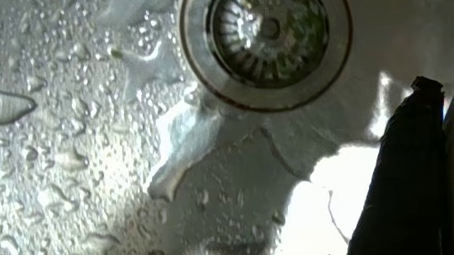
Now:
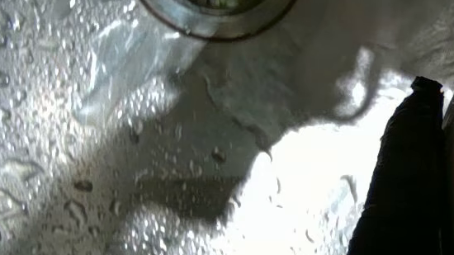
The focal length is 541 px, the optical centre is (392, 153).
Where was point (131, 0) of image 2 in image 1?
[193, 81]
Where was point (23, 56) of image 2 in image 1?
[100, 140]
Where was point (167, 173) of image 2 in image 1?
[232, 239]
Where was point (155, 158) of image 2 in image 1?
[220, 225]
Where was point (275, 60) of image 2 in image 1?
[327, 125]
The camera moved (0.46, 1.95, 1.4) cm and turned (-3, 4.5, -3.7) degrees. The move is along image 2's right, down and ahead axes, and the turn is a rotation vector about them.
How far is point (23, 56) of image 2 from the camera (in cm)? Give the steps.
Same point in image 1: (100, 140)
Lens distortion: too large to triangulate
Depth ≈ 33.8 cm
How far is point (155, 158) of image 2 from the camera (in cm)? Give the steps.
Same point in image 1: (220, 225)
Lens distortion: small
With the camera's turn undone = (220, 225) rotated by (3, -4.5, 3.7) degrees = (169, 185)
Shift in y = 185 − 158 = 27 px
Pixels from centre = 185 − 153 = 32 px
Depth = (focal length × move down − pixels from centre × move ahead) ÷ shift = (541 × 1.95 − 32 × 1.4) ÷ 27 = (1054.95 − 44.8) ÷ 27 = 1010.15 ÷ 27 = 37.4 cm
